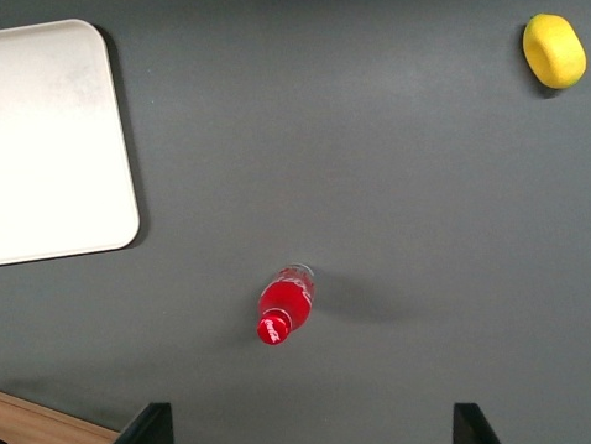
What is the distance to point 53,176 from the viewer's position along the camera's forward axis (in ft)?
2.005

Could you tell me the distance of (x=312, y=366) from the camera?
0.607 metres

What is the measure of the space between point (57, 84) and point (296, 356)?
44.0 centimetres

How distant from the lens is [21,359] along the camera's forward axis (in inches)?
25.21

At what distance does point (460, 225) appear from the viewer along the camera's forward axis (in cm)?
57.4

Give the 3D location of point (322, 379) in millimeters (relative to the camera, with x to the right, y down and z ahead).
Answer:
(35, 204, 607)

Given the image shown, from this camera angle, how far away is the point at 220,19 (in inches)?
22.74

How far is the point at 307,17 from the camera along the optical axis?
0.569m

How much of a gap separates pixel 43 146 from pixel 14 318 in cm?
22.4

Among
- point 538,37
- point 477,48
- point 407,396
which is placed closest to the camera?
point 538,37

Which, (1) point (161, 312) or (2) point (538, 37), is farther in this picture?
(1) point (161, 312)

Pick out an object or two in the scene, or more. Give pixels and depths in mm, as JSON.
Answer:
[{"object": "white tray", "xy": [24, 150], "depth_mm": 611}, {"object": "red bottle", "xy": [282, 308], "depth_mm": 431}]

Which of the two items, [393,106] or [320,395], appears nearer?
[393,106]

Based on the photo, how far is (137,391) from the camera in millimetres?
632

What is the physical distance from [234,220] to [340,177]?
0.464ft

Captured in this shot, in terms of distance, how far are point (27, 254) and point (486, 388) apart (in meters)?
0.609

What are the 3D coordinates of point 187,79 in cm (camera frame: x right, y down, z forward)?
(-12.7, -16.8, 58.8)

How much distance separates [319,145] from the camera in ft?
1.905
